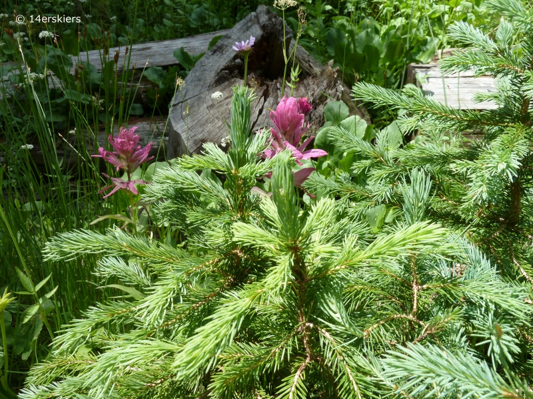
Query: distance from camera to the weathered wooden log seen at (262, 77)? No need to be exact.
Result: 124 centimeters.
Query: From this vantage point, how far off is the magenta paintbrush flower seen at (291, 130)? No need to be exact.
Result: 63 centimeters.
